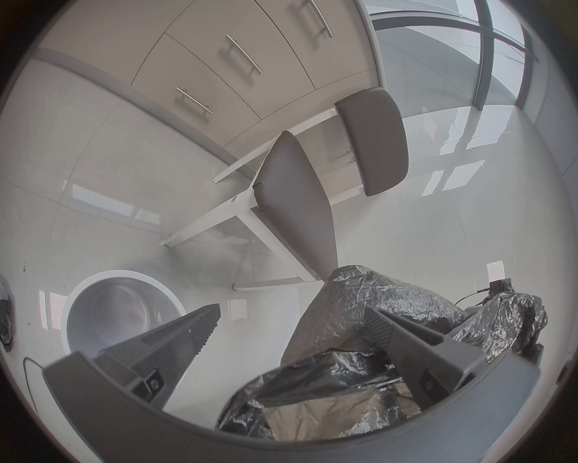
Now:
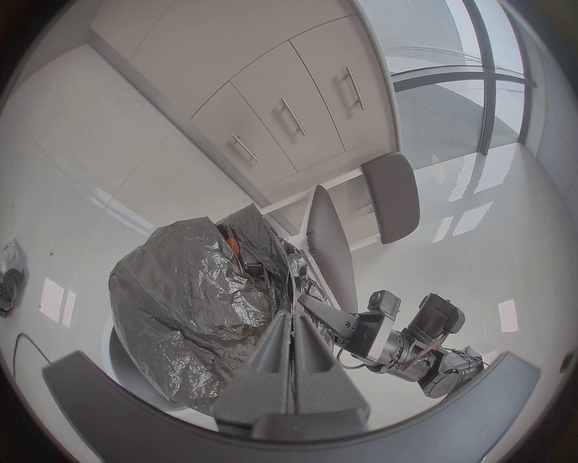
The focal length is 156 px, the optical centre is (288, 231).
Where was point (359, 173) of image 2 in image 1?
[334, 113]
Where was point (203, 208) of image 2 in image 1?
[163, 176]
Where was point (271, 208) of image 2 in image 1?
[238, 164]
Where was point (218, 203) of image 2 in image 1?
[177, 169]
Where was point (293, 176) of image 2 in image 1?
[257, 125]
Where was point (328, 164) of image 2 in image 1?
[297, 106]
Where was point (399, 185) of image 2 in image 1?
[383, 127]
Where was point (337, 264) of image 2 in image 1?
[302, 222]
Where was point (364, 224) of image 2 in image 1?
[346, 175]
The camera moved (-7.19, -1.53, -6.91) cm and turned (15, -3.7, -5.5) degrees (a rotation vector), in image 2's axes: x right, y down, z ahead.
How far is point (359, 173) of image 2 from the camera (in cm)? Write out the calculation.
In image 1: (334, 113)
Lens distortion: too large to triangulate
Estimated depth ≈ 54.7 cm
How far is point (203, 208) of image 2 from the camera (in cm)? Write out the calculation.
In image 1: (163, 176)
Lens distortion: too large to triangulate
Estimated depth ≈ 57.9 cm
